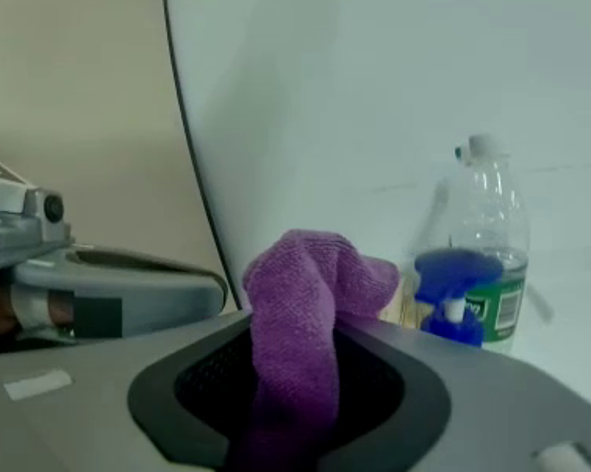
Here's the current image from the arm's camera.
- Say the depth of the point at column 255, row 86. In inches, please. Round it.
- 16 in
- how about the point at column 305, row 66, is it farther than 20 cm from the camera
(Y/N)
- Y
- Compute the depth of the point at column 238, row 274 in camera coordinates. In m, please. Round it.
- 0.56 m
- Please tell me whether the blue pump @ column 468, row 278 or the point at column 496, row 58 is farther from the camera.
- the point at column 496, row 58
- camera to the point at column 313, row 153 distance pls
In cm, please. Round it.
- 40 cm
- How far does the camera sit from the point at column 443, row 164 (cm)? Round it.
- 31 cm
